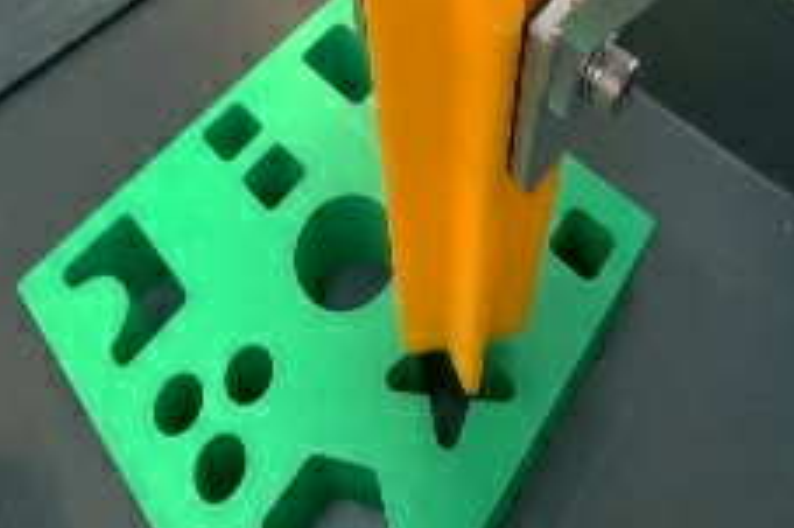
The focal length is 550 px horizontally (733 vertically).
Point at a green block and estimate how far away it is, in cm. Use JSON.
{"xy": [197, 319], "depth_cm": 26.0}
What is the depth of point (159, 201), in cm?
29.3
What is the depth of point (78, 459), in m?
0.28
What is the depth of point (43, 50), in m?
0.41
